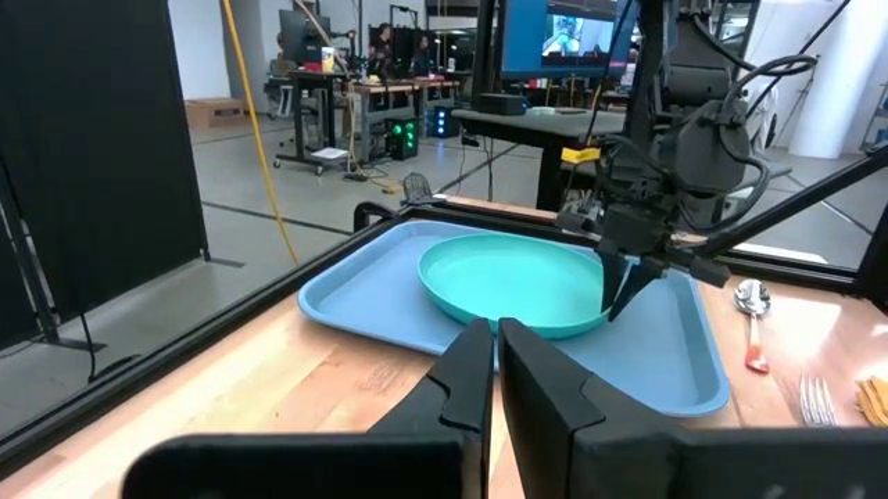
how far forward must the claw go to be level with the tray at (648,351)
31.6 cm.

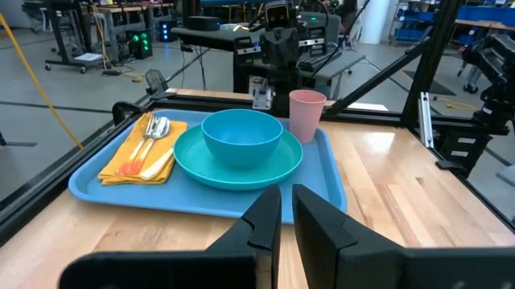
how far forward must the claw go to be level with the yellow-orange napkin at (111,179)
29.3 cm.

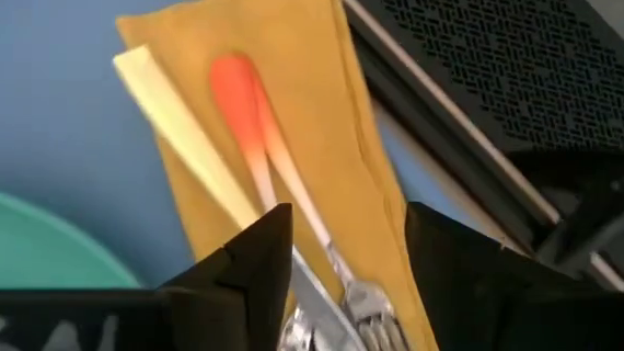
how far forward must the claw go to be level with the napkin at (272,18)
7.8 cm.

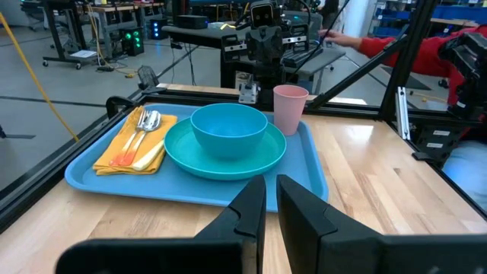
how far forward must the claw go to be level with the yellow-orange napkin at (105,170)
29.2 cm.

